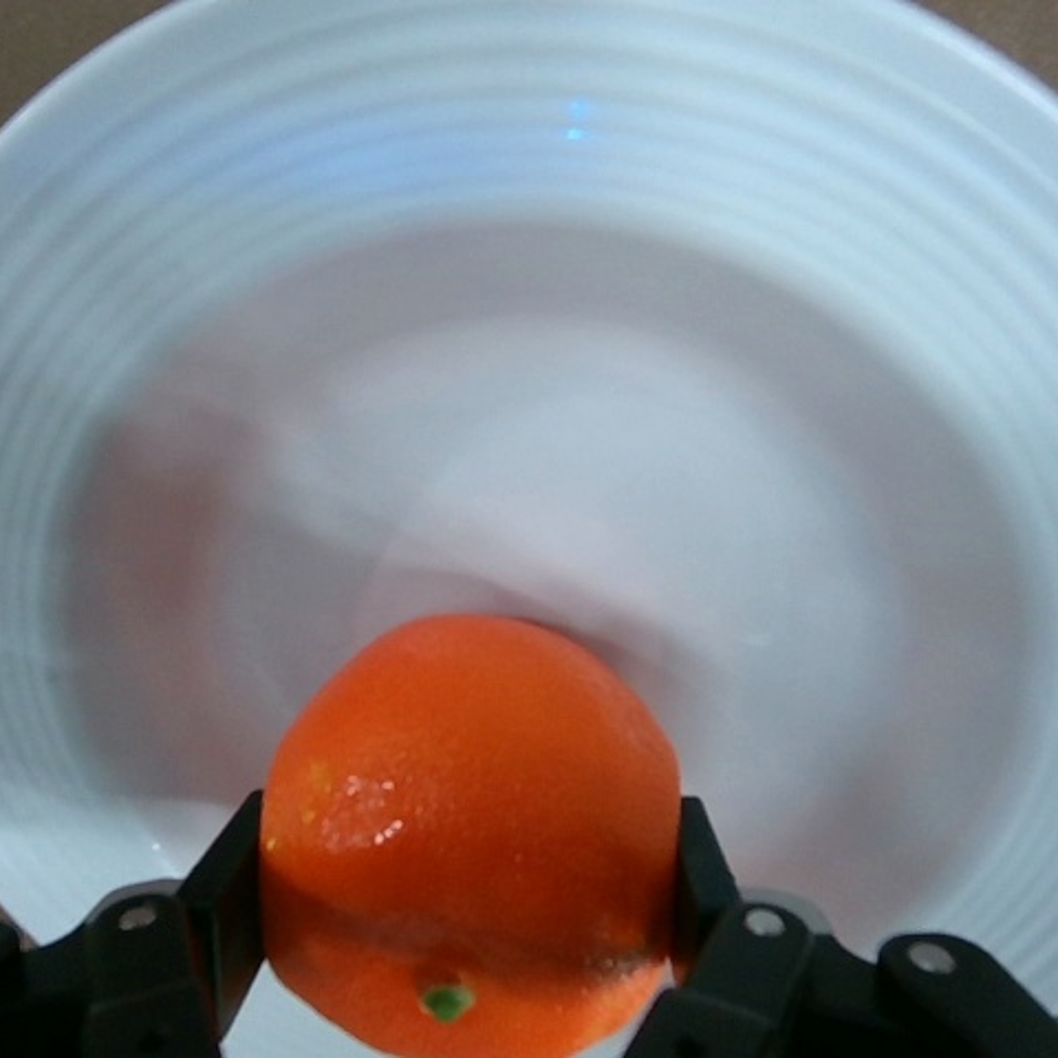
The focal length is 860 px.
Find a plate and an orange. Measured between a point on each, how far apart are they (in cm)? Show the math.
Plate: pixel (754, 347), depth ~ 13.2 cm
Orange: pixel (470, 794), depth ~ 12.1 cm
Offset across the image ~ 7.9 cm
Depth offset = 13.2 - 12.1 = 1.1 cm
Total distance = sqrt(offset across the image**2 + depth offset**2) = sqrt(7.9**2 + 1.1**2) = 8.0 cm
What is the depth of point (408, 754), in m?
0.12
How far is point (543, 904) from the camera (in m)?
0.12
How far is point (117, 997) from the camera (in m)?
0.09
